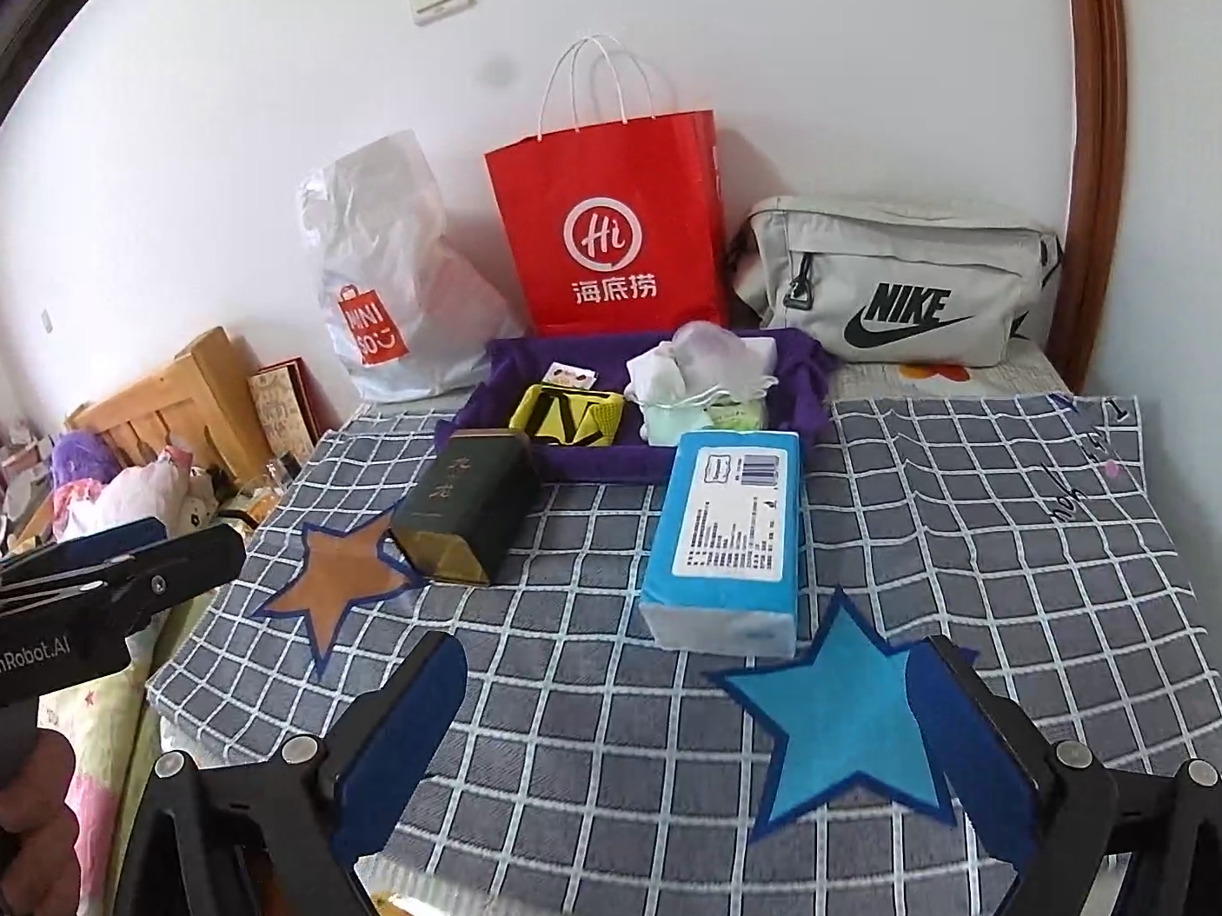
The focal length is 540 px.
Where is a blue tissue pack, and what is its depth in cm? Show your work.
Pixel: (721, 570)
Edges: (653, 541), (797, 545)
Size in pixels = sqrt((797 - 653)^2 + (545 - 541)^2) = 144 px
True size ≈ 8.8 cm
Depth = focal length * true size / size in pixels = 540 * 8.8 / 144 = 33.0 cm
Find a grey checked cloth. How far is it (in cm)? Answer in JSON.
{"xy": [596, 782], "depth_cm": 27.1}
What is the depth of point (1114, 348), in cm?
52.4
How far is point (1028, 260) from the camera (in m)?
0.470
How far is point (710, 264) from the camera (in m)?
0.532
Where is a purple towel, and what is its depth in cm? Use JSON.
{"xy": [519, 362], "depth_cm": 58.6}
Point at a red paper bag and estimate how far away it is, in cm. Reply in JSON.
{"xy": [611, 209], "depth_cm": 49.6}
